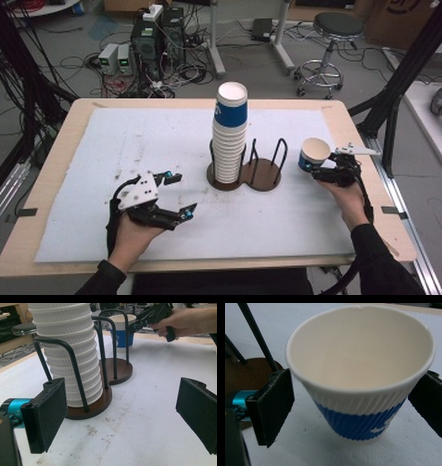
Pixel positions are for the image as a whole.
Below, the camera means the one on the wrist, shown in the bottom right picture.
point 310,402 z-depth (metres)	0.17
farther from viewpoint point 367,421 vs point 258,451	point 258,451
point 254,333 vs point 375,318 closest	point 375,318
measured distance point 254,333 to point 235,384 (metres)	0.08
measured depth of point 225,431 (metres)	0.05
